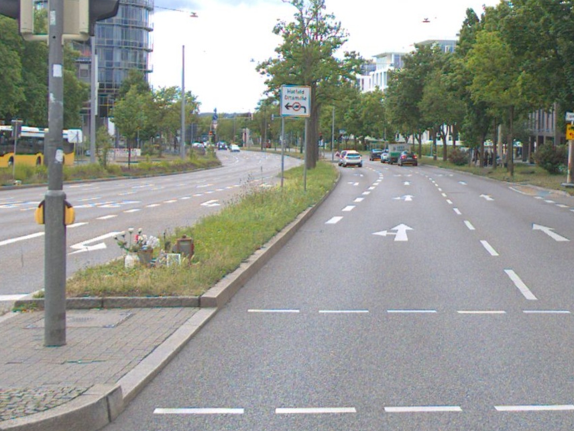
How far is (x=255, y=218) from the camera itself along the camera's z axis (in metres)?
22.5

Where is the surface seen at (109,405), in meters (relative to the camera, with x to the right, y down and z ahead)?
(-0.97, 1.00, 6.31)

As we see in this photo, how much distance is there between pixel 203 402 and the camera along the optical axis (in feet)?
21.9

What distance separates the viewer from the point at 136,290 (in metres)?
11.1

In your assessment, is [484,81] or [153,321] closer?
[153,321]

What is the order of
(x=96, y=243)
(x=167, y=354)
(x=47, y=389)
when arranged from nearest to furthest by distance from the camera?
(x=47, y=389)
(x=167, y=354)
(x=96, y=243)

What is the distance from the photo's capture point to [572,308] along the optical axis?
10869 millimetres

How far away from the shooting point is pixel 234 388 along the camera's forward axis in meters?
7.18

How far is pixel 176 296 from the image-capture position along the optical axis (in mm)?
10895

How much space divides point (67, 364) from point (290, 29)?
71.9 m

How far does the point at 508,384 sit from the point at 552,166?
63507 mm

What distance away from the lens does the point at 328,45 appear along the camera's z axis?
6974 cm

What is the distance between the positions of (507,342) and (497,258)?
746 centimetres

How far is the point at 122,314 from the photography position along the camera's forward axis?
10.4m

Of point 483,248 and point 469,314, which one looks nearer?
point 469,314

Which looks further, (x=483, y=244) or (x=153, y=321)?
(x=483, y=244)

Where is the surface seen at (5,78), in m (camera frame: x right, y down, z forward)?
(-20.41, -9.67, 82.47)

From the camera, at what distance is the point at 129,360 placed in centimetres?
806

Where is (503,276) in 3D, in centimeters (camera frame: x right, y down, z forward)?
(279, 76, 1378)

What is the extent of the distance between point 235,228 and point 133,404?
514 inches

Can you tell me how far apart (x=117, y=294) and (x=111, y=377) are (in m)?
3.90

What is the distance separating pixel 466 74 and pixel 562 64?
2636cm

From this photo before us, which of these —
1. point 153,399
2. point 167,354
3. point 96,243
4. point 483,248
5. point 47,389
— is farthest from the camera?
point 96,243
